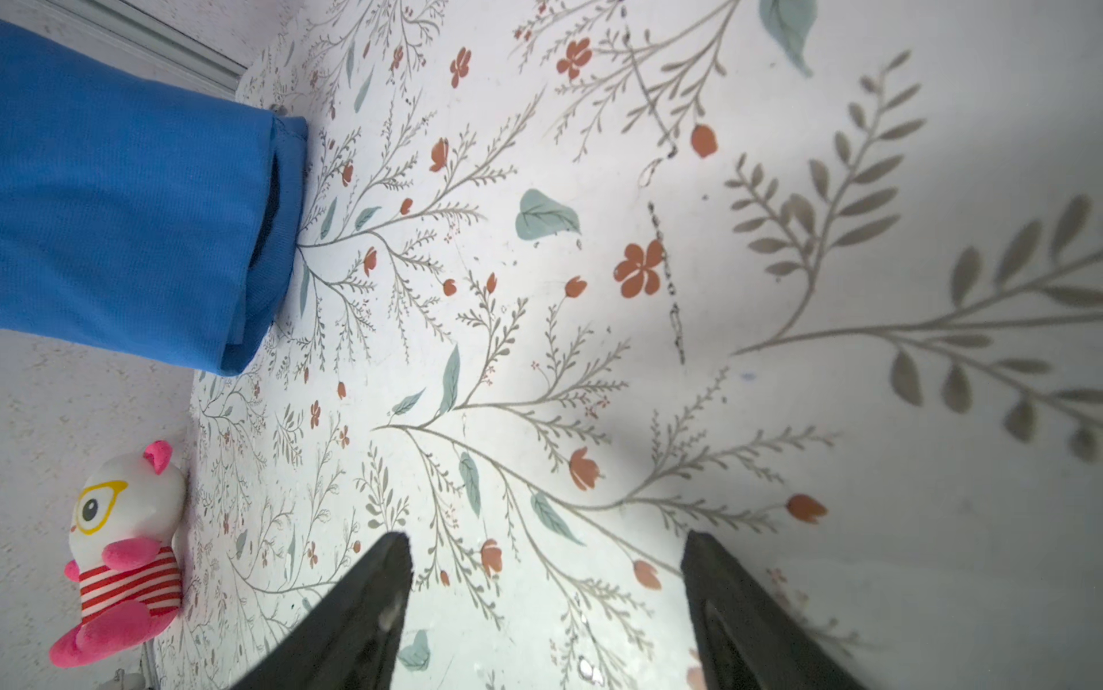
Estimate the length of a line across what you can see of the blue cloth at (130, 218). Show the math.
Real span ≈ 17.0 cm
Edges: (103, 347), (159, 83)
Span in the image = √((159 - 103)² + (347 - 83)²) = 270 px
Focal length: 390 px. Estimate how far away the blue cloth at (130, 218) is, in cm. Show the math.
Depth = focal length · real span / span in the image = 390 · 17.0 / 270 = 24.6 cm
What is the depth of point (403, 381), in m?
0.190
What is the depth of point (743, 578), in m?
0.076
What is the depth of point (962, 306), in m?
0.073
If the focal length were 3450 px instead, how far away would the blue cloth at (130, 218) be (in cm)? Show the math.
Depth = focal length · real span / span in the image = 3450 · 17.0 / 270 = 217.2 cm
